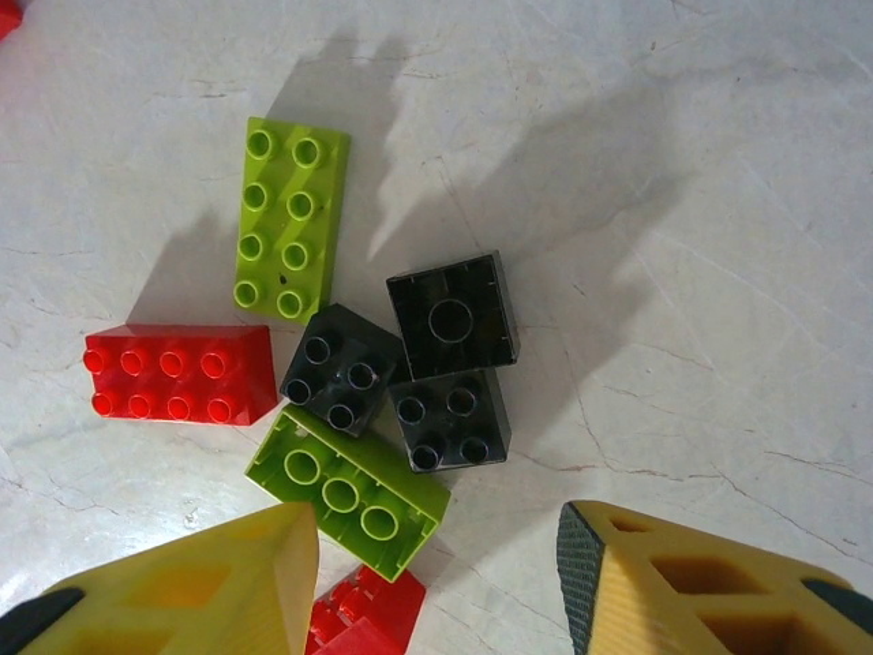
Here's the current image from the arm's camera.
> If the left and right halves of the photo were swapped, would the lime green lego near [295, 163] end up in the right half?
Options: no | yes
yes
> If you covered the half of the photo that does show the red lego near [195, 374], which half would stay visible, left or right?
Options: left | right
right
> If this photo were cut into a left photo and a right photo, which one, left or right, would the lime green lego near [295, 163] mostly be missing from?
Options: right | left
right
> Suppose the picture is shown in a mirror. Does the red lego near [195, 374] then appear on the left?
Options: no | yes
no
